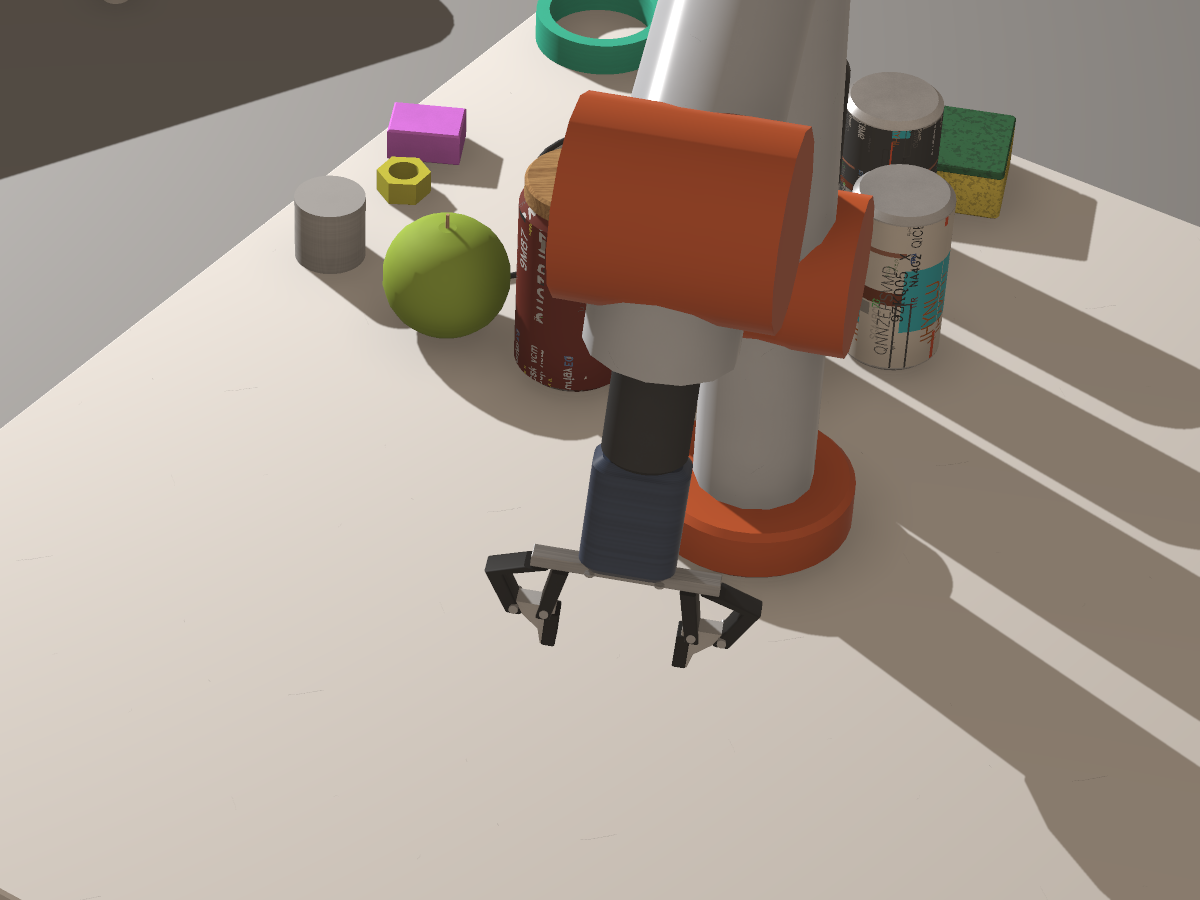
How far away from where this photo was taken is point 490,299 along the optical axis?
2.428 meters

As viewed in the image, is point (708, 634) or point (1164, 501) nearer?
point (708, 634)

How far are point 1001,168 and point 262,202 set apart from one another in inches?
47.18

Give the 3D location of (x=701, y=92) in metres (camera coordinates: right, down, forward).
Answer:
(0.046, -0.163, 1.730)

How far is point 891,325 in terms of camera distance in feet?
7.966

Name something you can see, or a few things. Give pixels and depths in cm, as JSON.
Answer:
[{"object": "cylinder", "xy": [330, 224], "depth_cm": 248.7}]

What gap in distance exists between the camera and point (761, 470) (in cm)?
226.8

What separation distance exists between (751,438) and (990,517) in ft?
0.603

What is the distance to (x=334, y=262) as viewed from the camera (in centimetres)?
250.7

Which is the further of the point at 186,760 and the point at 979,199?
the point at 979,199

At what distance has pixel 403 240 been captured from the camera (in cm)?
243.0

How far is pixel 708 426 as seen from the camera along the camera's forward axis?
2268 mm

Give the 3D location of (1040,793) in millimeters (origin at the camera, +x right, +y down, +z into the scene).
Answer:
(251, 195, 2157)

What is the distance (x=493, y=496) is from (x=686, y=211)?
681mm

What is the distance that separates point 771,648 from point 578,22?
68.4 cm

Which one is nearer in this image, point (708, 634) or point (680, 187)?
point (680, 187)

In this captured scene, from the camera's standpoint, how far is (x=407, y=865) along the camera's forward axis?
2092mm

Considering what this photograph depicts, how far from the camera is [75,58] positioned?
378.9 centimetres
